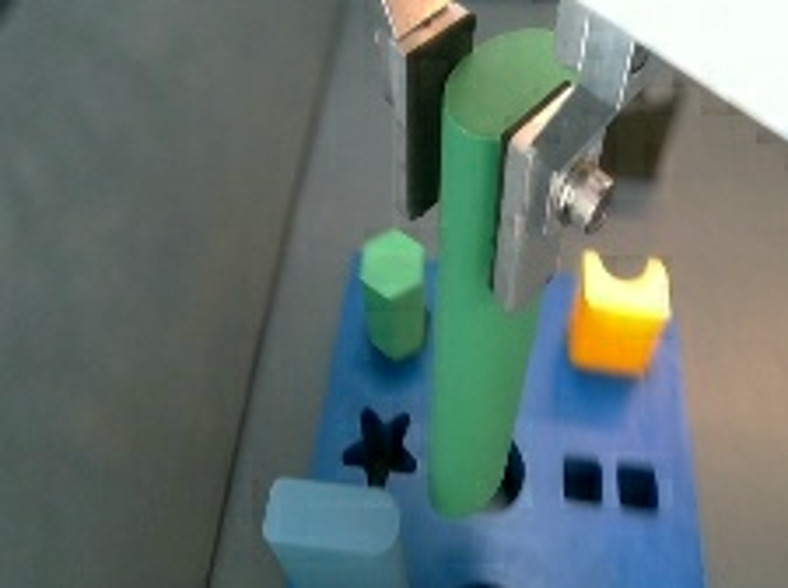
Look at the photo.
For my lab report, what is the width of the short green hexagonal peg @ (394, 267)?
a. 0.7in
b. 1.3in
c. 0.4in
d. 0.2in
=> b.
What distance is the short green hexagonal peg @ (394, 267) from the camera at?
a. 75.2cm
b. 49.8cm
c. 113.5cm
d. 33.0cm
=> d.
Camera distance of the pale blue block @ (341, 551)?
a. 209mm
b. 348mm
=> a.
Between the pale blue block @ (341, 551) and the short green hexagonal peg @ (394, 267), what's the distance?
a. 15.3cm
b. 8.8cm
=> a.
